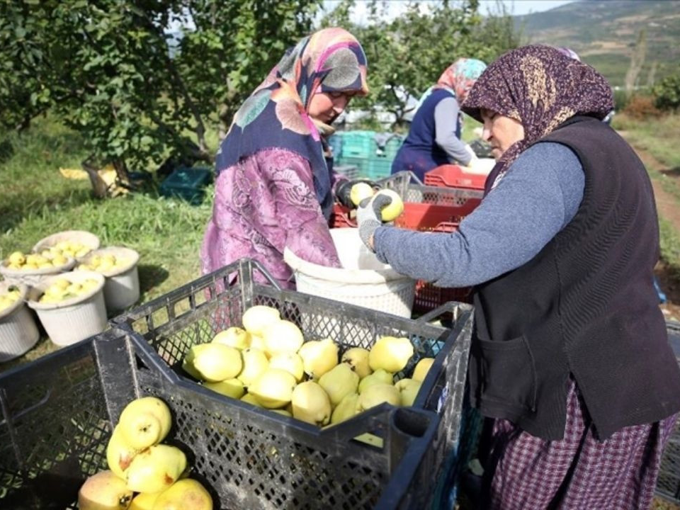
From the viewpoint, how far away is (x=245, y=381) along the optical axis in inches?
57.8

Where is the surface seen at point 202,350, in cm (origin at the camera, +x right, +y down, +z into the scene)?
(-46, 32, 145)

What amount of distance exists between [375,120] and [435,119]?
799cm

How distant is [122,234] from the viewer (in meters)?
5.68

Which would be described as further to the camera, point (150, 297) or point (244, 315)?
point (150, 297)

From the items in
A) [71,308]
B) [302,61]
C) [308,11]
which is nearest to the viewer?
[302,61]

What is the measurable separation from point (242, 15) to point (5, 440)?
20.0 feet

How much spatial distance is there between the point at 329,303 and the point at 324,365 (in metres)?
0.22

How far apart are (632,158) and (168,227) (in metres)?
5.56

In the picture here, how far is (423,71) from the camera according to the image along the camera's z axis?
10.7 metres

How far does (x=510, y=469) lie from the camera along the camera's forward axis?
5.72 ft

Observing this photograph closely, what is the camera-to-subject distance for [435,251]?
4.32ft

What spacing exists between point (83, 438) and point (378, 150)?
715 centimetres

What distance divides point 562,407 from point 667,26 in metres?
87.5

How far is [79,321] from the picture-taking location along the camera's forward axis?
3836 millimetres

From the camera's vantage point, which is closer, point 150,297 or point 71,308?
point 71,308

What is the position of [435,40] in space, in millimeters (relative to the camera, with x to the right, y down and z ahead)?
(2428, -5434, 11194)

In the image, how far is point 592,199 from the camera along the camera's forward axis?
1.27 meters

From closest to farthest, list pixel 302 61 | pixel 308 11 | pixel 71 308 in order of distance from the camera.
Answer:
pixel 302 61
pixel 71 308
pixel 308 11

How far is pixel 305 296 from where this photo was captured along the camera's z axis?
5.47 ft

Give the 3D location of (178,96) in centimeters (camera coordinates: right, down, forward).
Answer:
(-266, -260, 717)

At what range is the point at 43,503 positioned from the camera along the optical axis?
1.17m

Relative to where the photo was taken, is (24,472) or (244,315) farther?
(244,315)
